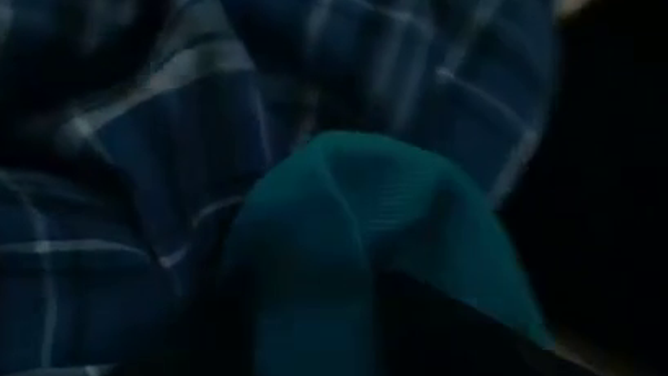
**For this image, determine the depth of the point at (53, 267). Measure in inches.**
Approx. 4.0 inches

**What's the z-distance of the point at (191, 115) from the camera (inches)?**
Approx. 4.2 inches

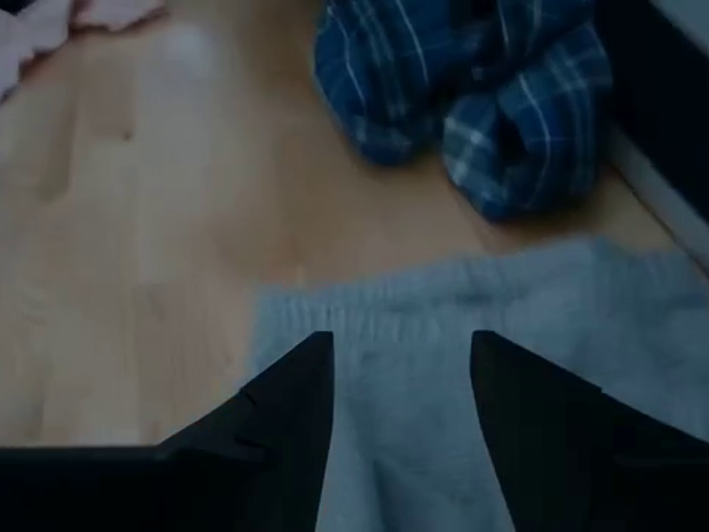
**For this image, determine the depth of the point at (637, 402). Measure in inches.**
Approx. 7.3 inches

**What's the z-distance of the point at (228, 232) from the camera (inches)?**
Approx. 10.3 inches

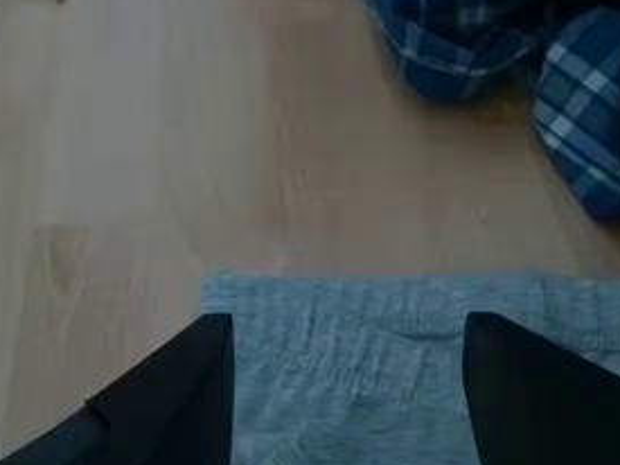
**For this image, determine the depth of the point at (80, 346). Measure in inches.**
Approx. 8.6 inches

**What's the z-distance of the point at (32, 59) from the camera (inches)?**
Approx. 11.8 inches

